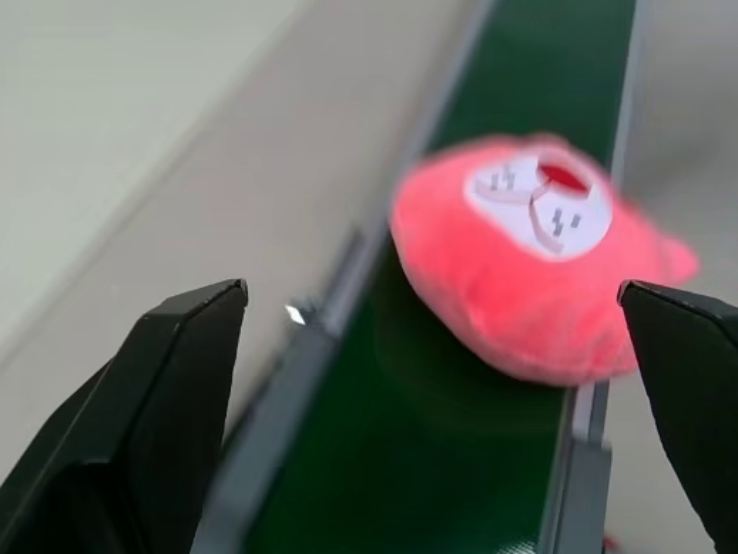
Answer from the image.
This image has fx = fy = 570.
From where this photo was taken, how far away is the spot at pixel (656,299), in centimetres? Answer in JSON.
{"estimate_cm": 9.0}
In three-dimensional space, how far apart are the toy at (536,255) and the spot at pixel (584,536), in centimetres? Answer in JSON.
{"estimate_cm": 8.3}
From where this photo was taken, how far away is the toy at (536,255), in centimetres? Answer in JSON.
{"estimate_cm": 15.9}
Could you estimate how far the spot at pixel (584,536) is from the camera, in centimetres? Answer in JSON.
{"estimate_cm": 16.2}
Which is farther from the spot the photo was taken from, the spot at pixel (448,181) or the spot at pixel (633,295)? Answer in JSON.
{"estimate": "spot at pixel (448,181)"}
